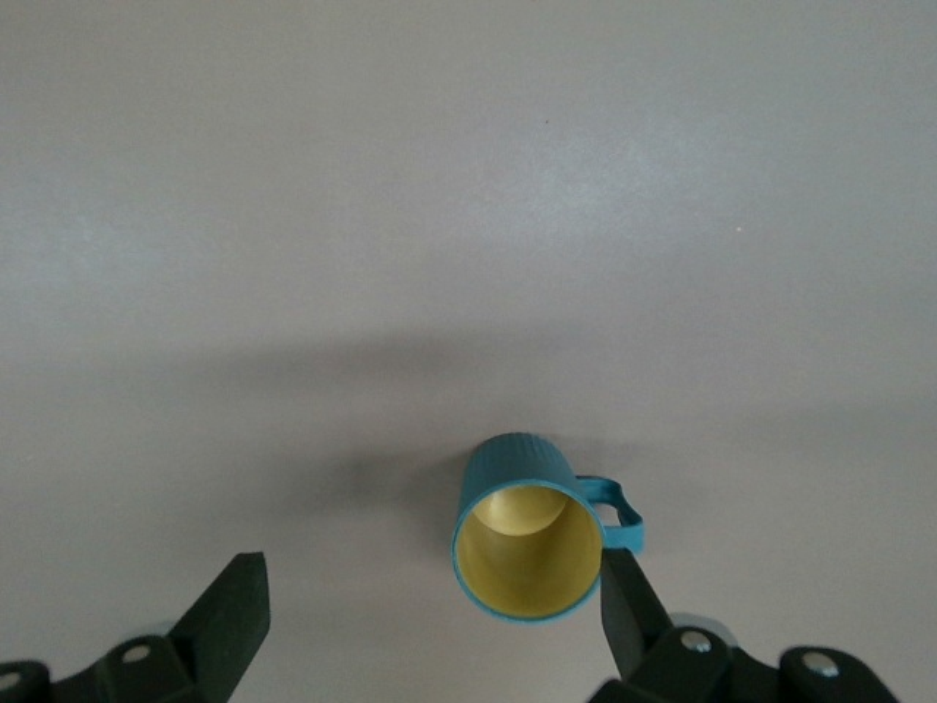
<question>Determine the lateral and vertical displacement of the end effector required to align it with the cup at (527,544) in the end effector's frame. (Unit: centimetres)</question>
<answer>right: 4.9 centimetres; down: 8.8 centimetres</answer>
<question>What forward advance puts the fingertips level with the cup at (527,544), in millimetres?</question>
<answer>197 millimetres</answer>
